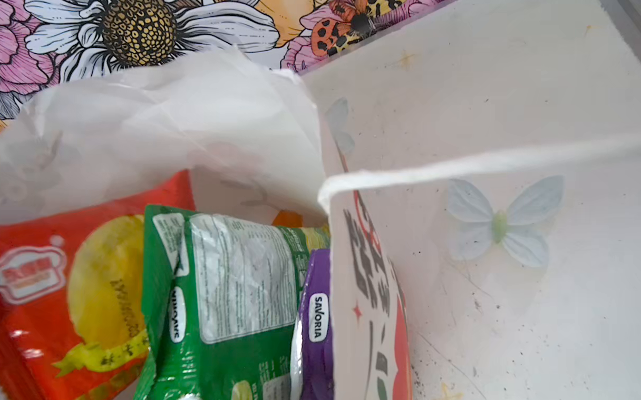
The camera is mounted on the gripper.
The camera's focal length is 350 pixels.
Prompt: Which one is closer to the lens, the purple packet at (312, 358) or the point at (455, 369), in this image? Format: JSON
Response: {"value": "purple packet at (312, 358)"}

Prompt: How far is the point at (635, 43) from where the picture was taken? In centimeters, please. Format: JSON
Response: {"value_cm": 35.3}

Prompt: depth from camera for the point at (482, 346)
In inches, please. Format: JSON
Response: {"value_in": 11.1}

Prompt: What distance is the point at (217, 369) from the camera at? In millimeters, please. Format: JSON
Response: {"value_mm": 148}

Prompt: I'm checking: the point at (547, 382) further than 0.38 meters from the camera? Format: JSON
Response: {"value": false}

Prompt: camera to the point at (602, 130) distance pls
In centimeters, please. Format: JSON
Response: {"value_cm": 32.4}

